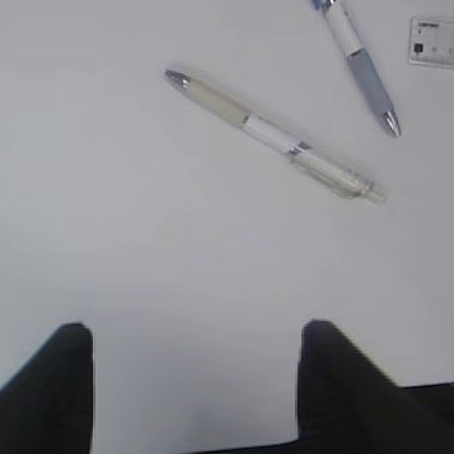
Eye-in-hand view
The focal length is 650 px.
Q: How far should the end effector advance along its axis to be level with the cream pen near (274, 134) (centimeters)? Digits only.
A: 26.1
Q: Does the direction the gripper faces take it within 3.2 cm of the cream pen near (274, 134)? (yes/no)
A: No
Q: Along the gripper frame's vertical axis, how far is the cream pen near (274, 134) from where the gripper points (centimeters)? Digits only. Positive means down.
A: 2.8
